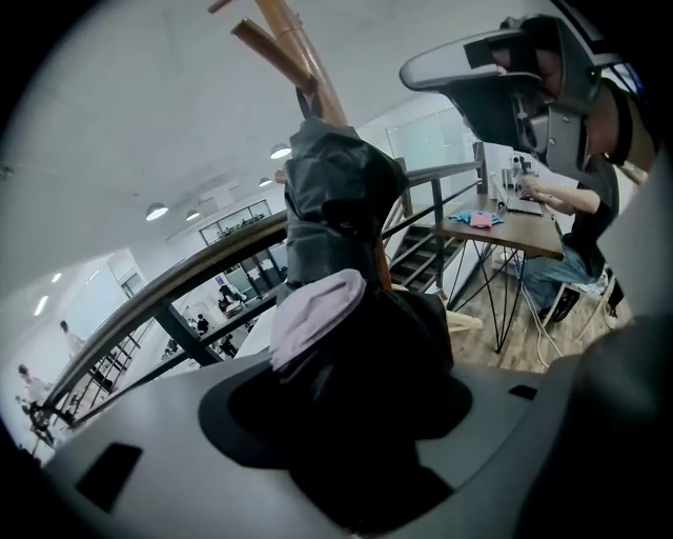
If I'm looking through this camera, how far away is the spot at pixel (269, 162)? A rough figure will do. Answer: 461 centimetres
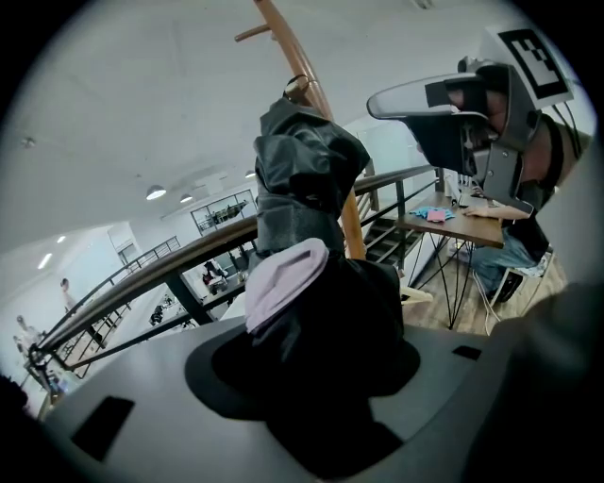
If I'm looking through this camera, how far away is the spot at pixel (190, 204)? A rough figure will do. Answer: 488 centimetres
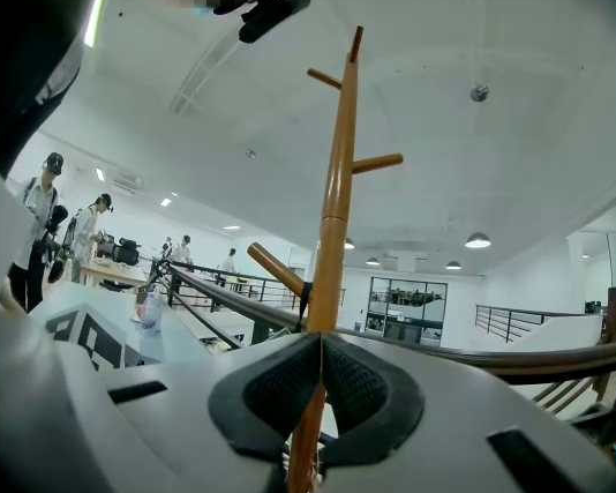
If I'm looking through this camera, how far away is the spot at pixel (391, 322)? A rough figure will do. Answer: 627 centimetres
